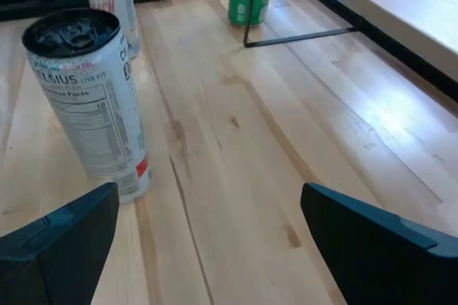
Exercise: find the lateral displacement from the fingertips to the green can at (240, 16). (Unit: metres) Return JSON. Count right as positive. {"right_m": 0.068}
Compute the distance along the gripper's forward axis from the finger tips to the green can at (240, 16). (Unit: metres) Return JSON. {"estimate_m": 0.401}
